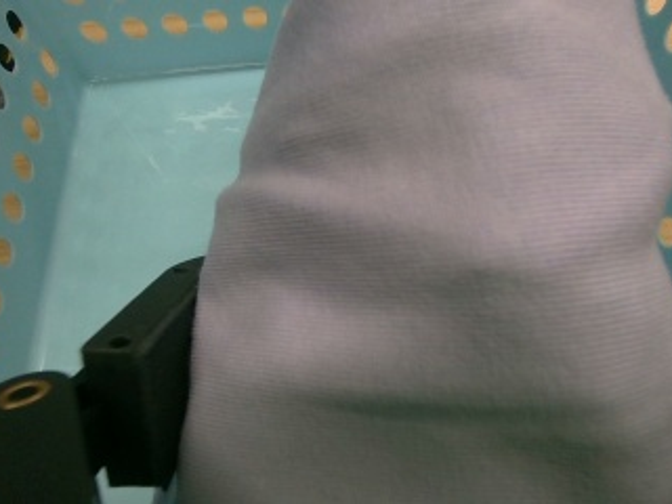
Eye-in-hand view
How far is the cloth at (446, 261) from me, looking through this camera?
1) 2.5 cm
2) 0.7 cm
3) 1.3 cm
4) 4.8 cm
4
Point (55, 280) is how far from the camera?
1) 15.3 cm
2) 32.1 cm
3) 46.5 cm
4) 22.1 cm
1
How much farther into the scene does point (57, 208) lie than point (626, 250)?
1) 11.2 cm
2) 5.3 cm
1
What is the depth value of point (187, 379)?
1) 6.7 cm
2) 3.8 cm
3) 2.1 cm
1
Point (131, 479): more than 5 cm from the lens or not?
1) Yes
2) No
1
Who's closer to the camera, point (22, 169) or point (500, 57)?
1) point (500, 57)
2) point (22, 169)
1
